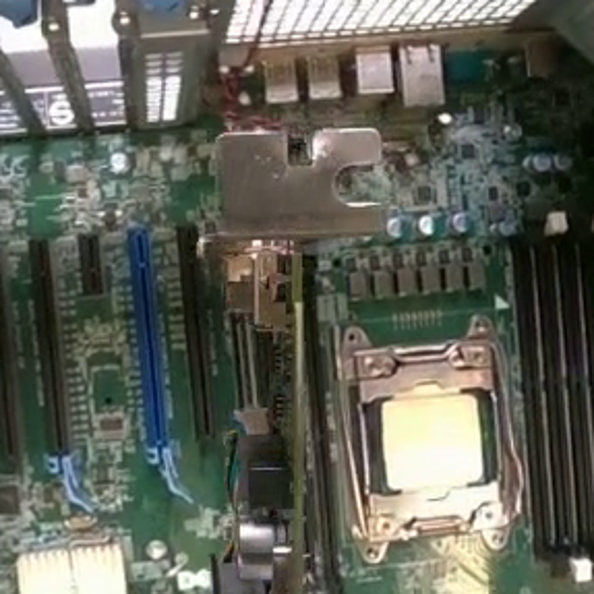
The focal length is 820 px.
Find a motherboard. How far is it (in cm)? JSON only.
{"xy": [63, 377], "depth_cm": 33.8}
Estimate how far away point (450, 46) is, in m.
0.329
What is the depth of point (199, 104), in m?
0.328
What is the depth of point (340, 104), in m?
0.337
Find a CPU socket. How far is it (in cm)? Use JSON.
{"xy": [423, 408], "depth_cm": 34.3}
